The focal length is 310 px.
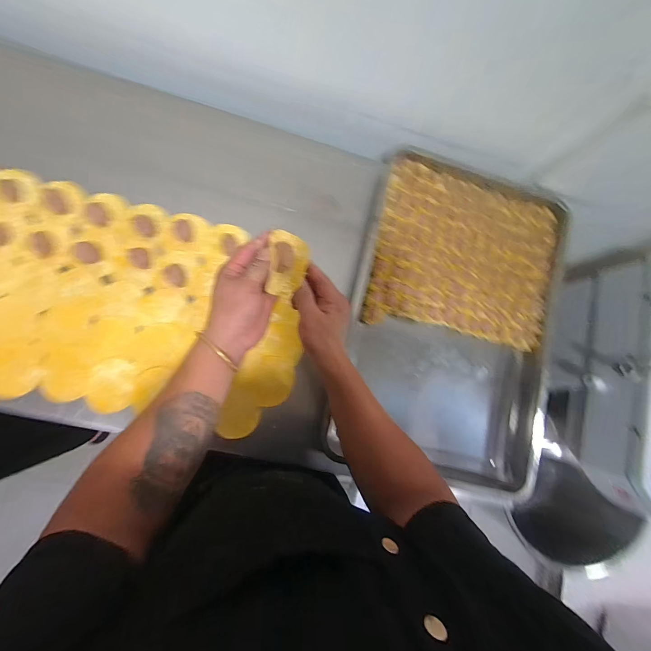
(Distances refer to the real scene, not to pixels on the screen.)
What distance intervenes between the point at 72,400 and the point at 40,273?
0.220 m

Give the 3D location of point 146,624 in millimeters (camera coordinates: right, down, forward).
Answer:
(-203, 338, 353)

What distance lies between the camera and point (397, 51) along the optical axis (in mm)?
661

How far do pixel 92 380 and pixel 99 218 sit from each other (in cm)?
27.6

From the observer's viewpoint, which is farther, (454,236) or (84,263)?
(454,236)

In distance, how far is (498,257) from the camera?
24.03 inches

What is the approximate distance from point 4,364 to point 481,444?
32.59 inches

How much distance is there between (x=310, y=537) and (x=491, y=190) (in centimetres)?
69.5

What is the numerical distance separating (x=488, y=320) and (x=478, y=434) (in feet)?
0.726

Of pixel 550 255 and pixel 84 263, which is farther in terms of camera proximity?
pixel 550 255

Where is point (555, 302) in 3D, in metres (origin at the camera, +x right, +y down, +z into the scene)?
(0.593, -0.060, 0.802)

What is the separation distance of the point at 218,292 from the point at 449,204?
0.485 metres

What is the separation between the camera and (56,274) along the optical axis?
52.0 centimetres

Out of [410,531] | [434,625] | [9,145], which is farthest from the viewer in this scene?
[9,145]

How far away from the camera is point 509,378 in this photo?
0.606m

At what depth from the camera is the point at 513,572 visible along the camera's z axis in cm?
29.1

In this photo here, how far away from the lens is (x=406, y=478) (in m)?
0.383

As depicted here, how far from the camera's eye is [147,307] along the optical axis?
53.3 cm

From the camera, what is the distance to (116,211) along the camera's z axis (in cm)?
54.0

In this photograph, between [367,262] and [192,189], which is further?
[192,189]

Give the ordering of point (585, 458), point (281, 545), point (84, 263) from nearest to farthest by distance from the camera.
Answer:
point (281, 545) → point (84, 263) → point (585, 458)

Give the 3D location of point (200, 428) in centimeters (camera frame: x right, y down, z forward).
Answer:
(-14.2, 11.7, 35.4)

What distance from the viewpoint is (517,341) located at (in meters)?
0.603
